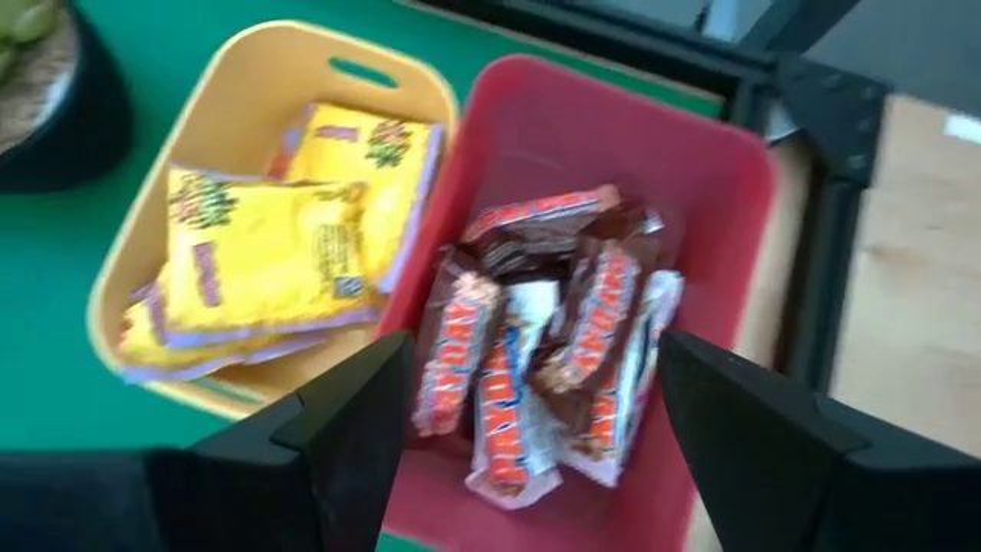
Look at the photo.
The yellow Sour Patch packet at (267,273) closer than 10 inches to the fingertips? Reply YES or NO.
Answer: YES.
